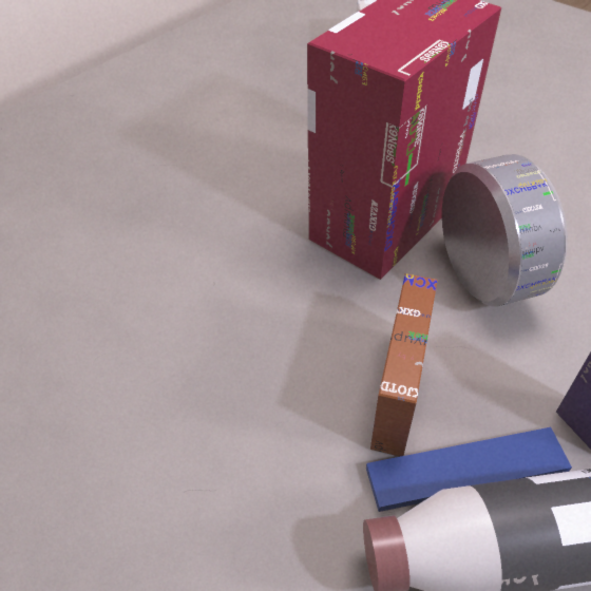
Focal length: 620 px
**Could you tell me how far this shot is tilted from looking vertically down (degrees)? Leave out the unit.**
41

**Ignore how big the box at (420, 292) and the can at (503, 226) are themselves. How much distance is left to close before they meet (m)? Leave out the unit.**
0.039

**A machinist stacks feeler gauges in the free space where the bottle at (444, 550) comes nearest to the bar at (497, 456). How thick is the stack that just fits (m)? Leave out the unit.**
0.010

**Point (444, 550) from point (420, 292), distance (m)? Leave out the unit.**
0.126

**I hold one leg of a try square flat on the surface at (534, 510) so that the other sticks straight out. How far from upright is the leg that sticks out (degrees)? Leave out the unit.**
4

